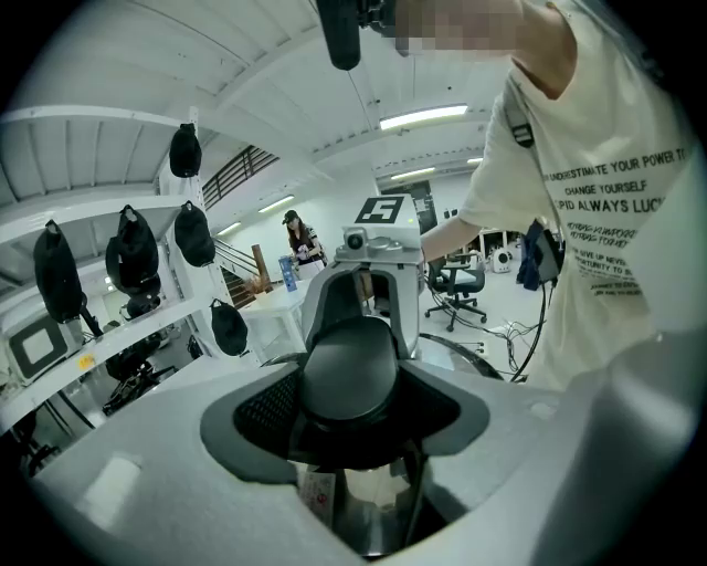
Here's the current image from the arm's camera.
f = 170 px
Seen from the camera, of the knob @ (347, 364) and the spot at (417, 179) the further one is the spot at (417, 179).
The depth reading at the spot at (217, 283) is sixty-two centimetres.
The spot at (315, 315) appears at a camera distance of fourteen centimetres.
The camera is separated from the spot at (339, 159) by three hundred nineteen centimetres.
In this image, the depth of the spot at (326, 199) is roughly four hundred ten centimetres.
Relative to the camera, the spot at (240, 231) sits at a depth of four hundred sixty-seven centimetres.
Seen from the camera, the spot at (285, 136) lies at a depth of two hundred centimetres.
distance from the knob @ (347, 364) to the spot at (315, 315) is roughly five centimetres
